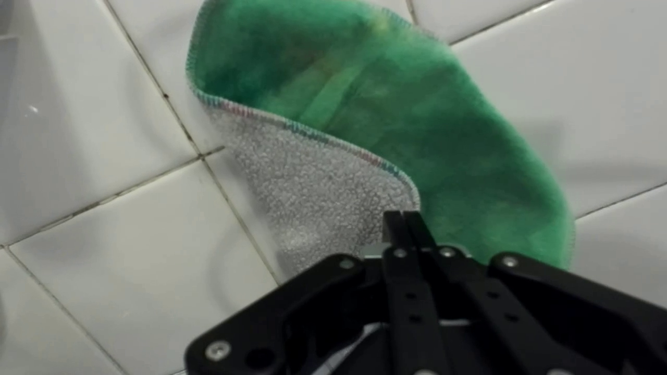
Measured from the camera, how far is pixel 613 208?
205 millimetres

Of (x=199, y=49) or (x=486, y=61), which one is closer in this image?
(x=199, y=49)

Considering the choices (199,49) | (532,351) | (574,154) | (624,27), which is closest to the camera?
(532,351)

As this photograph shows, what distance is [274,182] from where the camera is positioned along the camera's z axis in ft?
0.558

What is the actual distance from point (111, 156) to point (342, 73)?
0.115 meters

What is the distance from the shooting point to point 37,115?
170 millimetres

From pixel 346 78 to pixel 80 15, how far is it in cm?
11.2

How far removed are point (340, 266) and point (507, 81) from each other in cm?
12.2

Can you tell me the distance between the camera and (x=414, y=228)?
14.7 cm

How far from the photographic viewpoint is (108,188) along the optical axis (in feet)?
0.608

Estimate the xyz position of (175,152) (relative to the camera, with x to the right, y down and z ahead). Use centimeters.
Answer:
(-7.6, -1.8, 18.1)

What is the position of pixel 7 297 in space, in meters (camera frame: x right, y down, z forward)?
(-0.176, 0.058, 0.205)

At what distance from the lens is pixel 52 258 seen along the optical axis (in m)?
0.198

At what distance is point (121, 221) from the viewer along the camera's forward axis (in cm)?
19.2

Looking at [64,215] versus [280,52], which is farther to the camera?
[64,215]

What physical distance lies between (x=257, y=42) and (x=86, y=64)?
0.250ft

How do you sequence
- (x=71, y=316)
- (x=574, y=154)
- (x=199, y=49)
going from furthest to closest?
1. (x=71, y=316)
2. (x=574, y=154)
3. (x=199, y=49)

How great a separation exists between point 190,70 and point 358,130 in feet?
0.242

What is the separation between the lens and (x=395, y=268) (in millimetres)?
117

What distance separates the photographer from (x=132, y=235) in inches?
7.70

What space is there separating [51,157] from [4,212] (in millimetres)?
41

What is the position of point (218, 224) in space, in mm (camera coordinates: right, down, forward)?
(-61, 18, 196)
